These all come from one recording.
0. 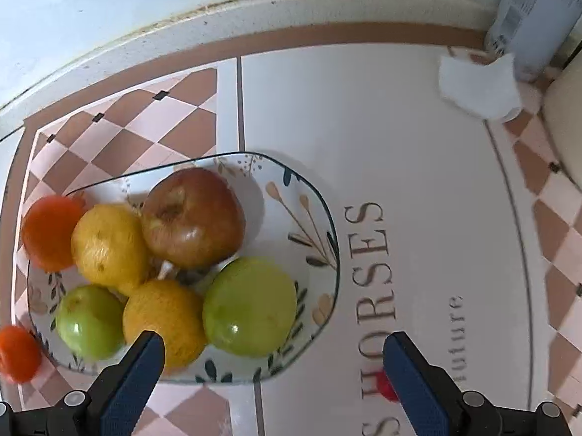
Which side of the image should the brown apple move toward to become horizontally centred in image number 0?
Right
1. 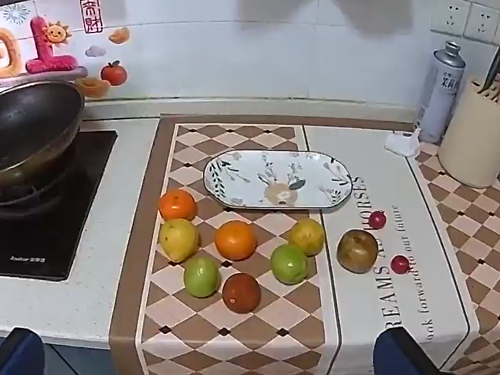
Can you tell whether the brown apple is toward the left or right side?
Right
